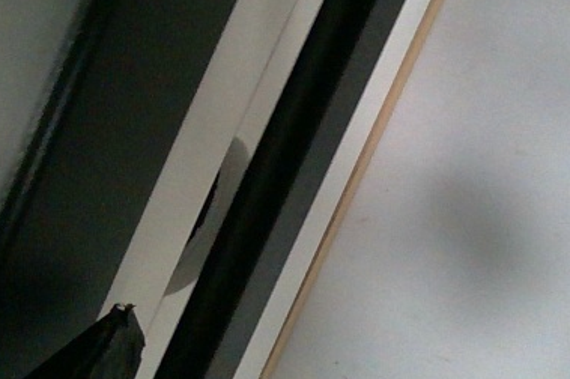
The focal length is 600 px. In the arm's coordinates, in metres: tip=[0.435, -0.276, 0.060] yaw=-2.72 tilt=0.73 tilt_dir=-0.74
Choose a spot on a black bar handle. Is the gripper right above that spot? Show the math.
Black bar handle: pixel (280, 196)
Going straight down, the gripper lands at: (457, 291)
Gap right in the picture ≈ -0.005 m
Gap up in the picture ≈ 0.016 m
Picture right, in the arm's axes = (cos(yaw), sin(yaw)) = (cos(-2.72), sin(-2.72)) = (-0.912, -0.409)
Picture up, in the arm's axes = (-sin(yaw), cos(yaw)) = (0.409, -0.912)
Move = gap right × picture right + gap up × picture up = -0.005 × (-0.912, -0.409) + 0.016 × (0.409, -0.912) = (0.011, -0.013) m
New position = tip + move = (0.435, -0.276) + (0.011, -0.013) = (0.446, -0.289) m
Length of the move = √(0.011² + (-0.013)²) = 0.017 m
Lined up (within 0.02 m)? 0.017 < 0.02, so yes
